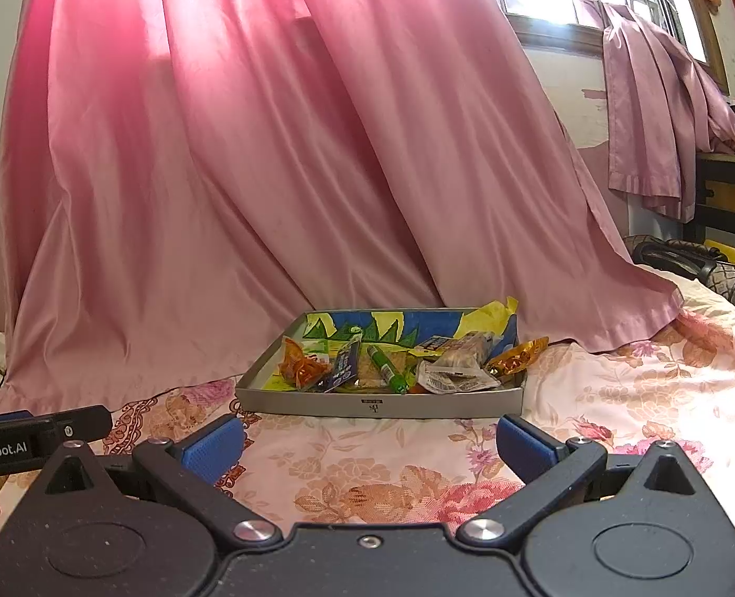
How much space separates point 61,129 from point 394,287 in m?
0.66

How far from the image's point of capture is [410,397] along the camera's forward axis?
1.357 feet

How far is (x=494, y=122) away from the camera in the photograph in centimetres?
59.5

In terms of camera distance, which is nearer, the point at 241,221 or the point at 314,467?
the point at 314,467

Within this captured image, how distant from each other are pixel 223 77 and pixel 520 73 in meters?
0.47

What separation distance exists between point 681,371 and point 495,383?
255 mm

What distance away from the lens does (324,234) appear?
26.08 inches

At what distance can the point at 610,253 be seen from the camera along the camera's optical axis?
54.9 cm

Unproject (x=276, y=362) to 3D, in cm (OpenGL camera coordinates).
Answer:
(-13.9, -9.8, -58.2)

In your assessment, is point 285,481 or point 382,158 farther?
point 382,158

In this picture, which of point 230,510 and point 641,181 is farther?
point 641,181

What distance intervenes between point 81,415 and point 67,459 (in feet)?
0.41

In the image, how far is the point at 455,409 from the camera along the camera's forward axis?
15.99 inches

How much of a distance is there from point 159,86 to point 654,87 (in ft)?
3.38

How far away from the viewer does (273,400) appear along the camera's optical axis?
0.47 m

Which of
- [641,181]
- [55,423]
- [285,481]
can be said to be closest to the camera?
[55,423]

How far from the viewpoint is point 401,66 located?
0.54 metres

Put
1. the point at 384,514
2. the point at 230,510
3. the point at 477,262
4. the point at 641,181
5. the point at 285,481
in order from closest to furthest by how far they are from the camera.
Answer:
the point at 230,510 → the point at 384,514 → the point at 285,481 → the point at 477,262 → the point at 641,181

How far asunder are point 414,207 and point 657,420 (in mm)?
458

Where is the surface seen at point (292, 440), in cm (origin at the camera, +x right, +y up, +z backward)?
(-8.6, -16.0, -42.0)

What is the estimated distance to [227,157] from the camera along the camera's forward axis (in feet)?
1.88

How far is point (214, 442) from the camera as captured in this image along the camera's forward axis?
0.338ft

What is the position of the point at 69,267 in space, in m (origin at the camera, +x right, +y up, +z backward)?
(-0.510, 0.062, -0.529)
